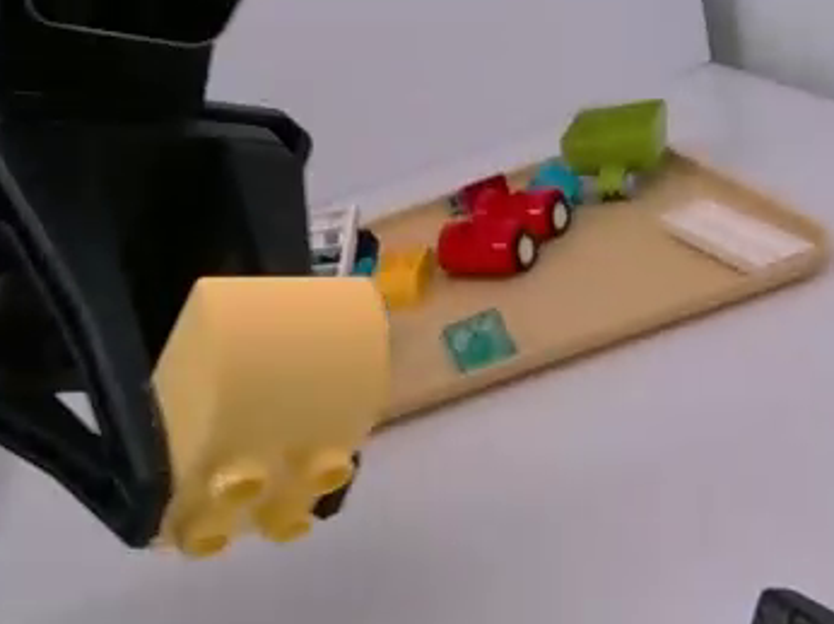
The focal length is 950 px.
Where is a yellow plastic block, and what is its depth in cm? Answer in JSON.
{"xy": [271, 365], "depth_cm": 13.9}
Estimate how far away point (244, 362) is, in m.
0.137
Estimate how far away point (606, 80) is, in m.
0.832
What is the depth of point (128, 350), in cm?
15.6
